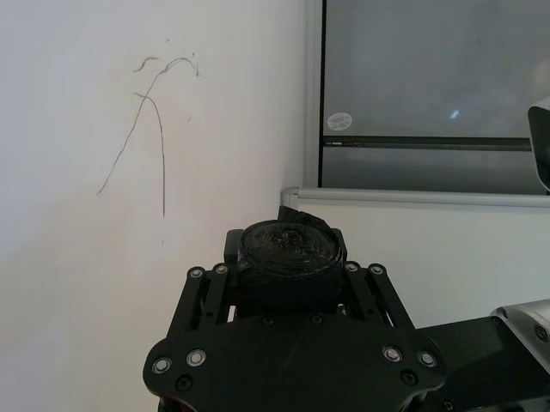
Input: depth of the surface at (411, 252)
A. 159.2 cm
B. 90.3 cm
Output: B. 90.3 cm
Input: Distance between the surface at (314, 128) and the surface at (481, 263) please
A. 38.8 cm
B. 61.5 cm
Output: B. 61.5 cm
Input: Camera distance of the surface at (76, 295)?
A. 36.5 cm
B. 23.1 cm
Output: B. 23.1 cm
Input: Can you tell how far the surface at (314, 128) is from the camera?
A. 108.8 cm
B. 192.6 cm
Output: A. 108.8 cm
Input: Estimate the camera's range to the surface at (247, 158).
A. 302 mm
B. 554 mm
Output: B. 554 mm
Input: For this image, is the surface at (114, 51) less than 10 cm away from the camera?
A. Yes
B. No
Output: B. No
